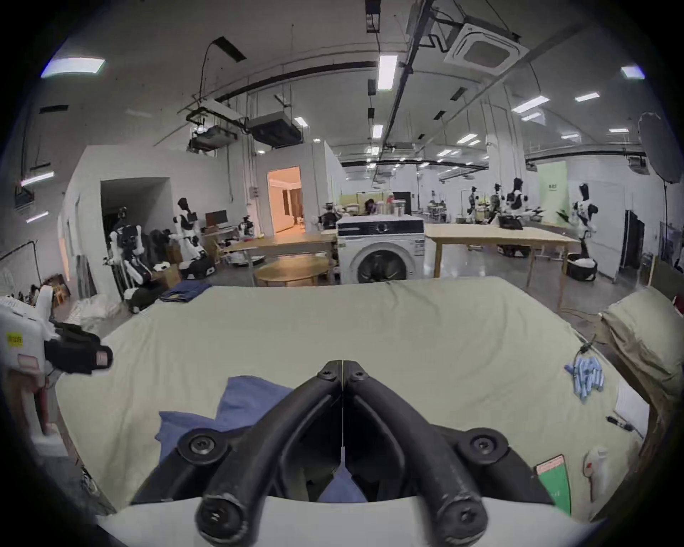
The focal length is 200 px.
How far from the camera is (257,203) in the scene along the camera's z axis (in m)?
6.072

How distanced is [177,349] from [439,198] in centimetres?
845.8

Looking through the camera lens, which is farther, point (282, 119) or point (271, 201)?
point (271, 201)

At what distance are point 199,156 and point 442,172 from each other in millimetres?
8343

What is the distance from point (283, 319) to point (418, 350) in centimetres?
47.7

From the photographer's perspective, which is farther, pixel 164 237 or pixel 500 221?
pixel 164 237

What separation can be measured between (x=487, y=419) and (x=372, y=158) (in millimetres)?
8946

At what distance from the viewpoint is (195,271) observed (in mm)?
3026

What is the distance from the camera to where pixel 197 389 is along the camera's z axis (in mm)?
371

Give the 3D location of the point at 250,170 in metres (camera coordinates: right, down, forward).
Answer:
(-2.906, -3.271, 5.470)

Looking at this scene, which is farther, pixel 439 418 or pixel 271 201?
pixel 271 201

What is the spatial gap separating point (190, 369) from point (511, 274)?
3.684 m

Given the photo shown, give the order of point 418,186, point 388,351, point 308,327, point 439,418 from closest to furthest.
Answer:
point 439,418
point 388,351
point 308,327
point 418,186

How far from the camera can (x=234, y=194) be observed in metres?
5.370

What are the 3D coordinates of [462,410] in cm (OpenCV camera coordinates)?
(24.1, 27.2, 29.6)

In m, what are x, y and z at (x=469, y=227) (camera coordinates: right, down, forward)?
(1.158, -0.421, 1.581)

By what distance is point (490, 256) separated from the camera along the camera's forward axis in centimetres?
343.6

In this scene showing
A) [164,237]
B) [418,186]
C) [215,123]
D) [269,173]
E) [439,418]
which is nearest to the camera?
[439,418]

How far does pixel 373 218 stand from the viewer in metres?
1.337

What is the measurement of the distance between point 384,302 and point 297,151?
642.4cm

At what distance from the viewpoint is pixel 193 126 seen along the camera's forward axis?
3704 mm

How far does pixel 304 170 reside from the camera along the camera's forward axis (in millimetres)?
5740

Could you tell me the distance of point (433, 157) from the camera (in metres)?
6.793
